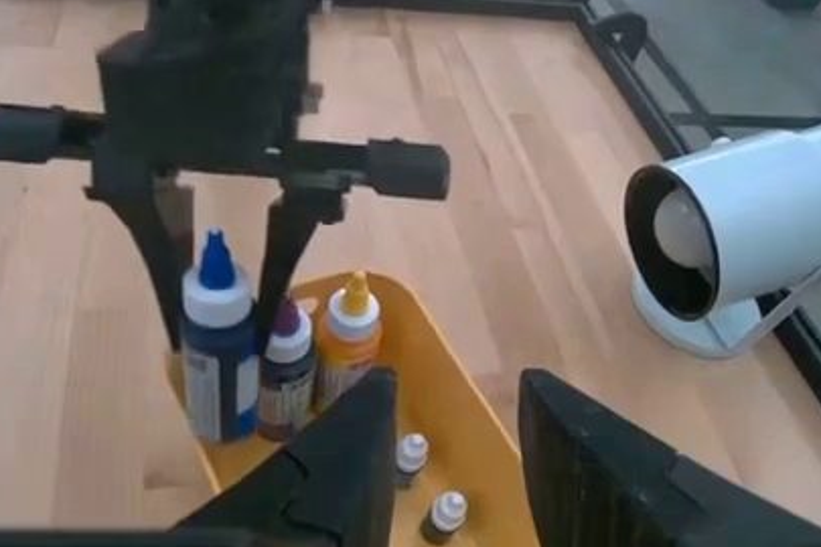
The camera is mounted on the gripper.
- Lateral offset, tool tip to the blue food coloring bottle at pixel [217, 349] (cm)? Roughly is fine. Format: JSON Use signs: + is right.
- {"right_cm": -9}
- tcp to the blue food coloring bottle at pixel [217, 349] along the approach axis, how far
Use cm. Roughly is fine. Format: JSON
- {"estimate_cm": 16}
